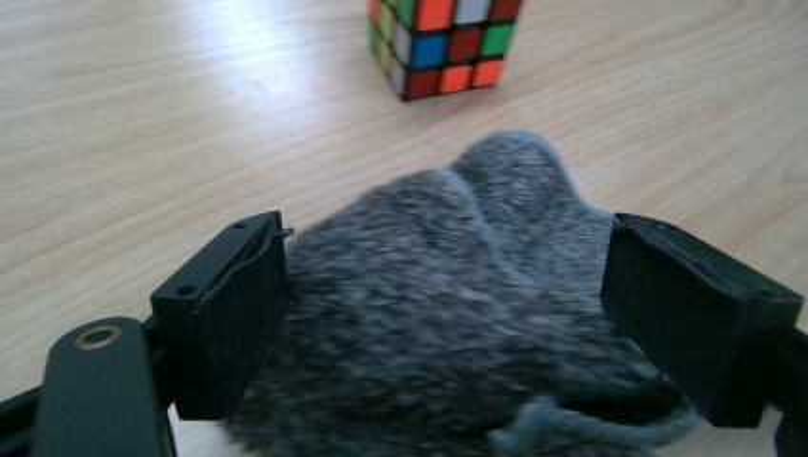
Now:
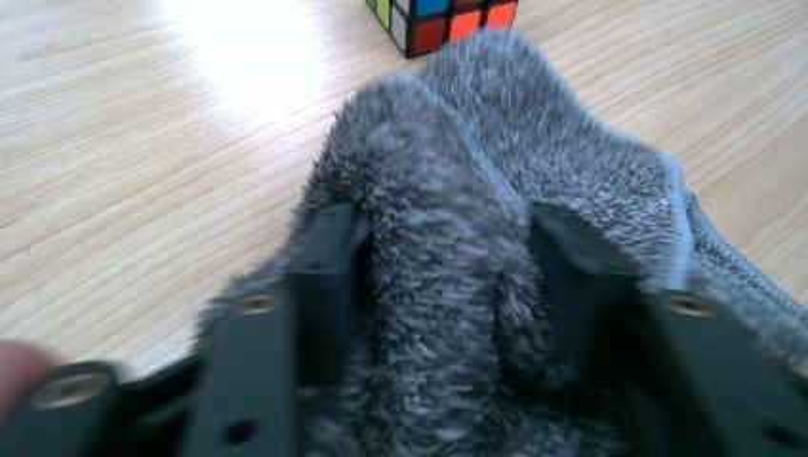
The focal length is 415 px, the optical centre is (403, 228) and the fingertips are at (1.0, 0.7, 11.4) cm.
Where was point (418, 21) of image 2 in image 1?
[415, 71]
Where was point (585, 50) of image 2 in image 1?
[563, 105]
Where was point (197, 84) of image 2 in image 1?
[212, 112]
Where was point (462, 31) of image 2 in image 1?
[453, 83]
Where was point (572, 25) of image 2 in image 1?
[553, 82]
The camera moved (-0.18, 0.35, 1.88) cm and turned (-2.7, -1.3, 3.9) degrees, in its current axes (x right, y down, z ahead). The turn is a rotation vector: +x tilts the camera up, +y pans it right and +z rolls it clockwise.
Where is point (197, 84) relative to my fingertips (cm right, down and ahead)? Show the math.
In image 1: (212, 112)
Lens distortion: small
With the camera's turn undone = (212, 112) rotated by (2.7, 1.3, -3.9) degrees = (213, 105)
Disparity in y = 105 − 84 = 21 px
Pixels from centre = 105 − 228 = -123 px
Depth = (focal length × move down − pixels from centre × move ahead) / disparity = (415 × 0.35 − (-123) × 1.88) / 21 = (145.25 − (-231.24)) / 21 = 376.49 / 21 = 17.9 cm
Right of the camera = (x − centre x) × depth / focal length = (197 − 403) × 17.9 / 415 = -8.9 cm
Down from the camera = (y − centre y) × depth / focal length = (84 − 228) × 17.9 / 415 = -6.2 cm
From the fingertips = (right, down, depth) − fingertips = (-8.9, -6.2, 17.9) − (1.0, 0.7, 11.4) = (-9.9, -6.9, 6.5) cm
Is that point where the fingertips would close? no
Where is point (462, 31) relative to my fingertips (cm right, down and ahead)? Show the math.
In image 1: (453, 83)
Lens distortion: small
With the camera's turn undone = (453, 83) rotated by (2.7, 1.3, -3.9) degrees = (453, 57)
Disparity in y = 57 − 31 = 26 px
Pixels from centre = 57 − 228 = -171 px
Depth = (focal length × move down − pixels from centre × move ahead) / disparity = (415 × 0.35 − (-171) × 1.88) / 26 = (145.25 − (-321.48)) / 26 = 466.73 / 26 = 18.0 cm
Right of the camera = (x − centre x) × depth / focal length = (462 − 403) × 18.0 / 415 = 2.6 cm
Down from the camera = (y − centre y) × depth / focal length = (31 − 228) × 18.0 / 415 = -8.5 cm
From the fingertips = (right, down, depth) − fingertips = (2.6, -8.5, 18.0) − (1.0, 0.7, 11.4) = (1.6, -9.2, 6.6) cm
Is that point where the fingertips would close? no
